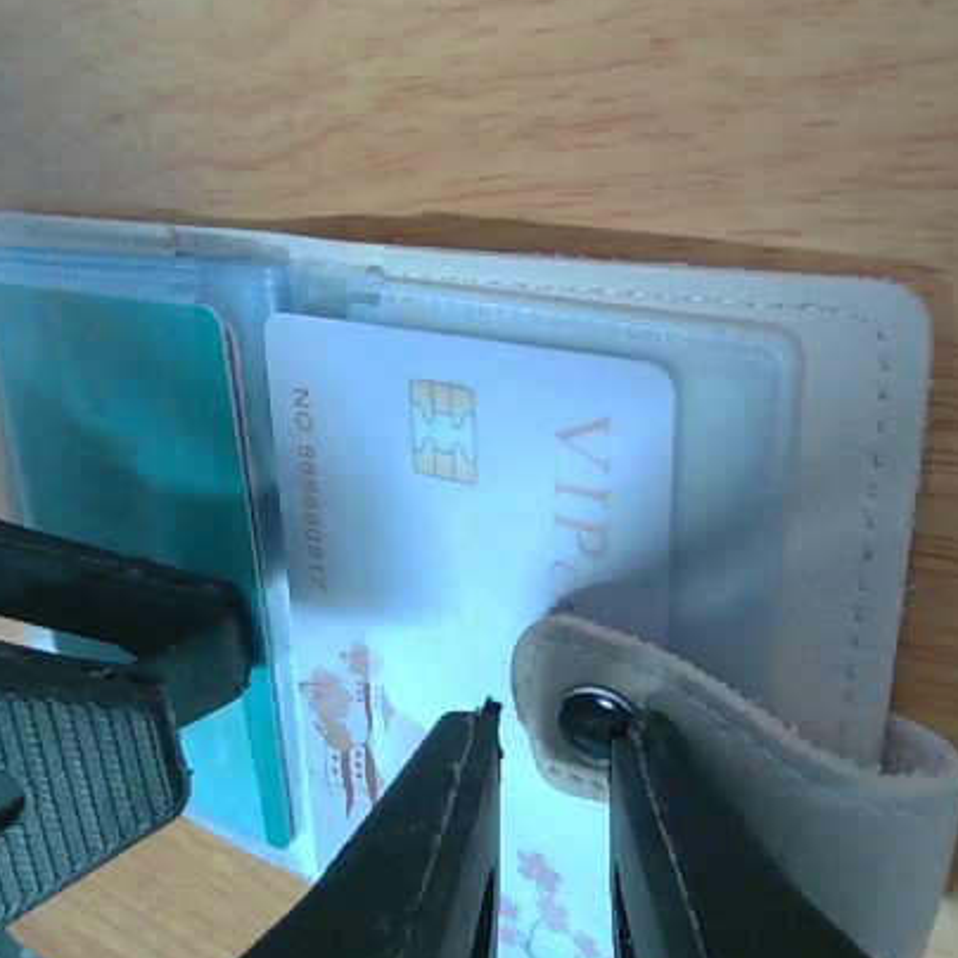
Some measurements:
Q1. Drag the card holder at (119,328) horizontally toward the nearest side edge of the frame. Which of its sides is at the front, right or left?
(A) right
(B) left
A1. B

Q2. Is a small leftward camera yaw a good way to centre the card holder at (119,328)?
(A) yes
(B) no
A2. A

